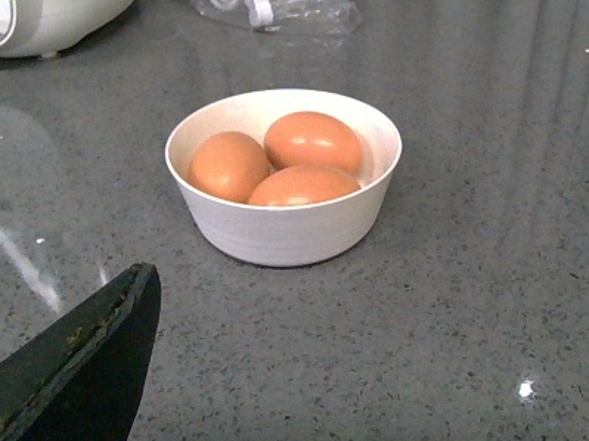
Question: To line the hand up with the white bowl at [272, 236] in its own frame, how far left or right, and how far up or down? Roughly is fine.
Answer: left by 38mm, then down by 92mm

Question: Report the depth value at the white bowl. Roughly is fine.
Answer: roughly 259mm

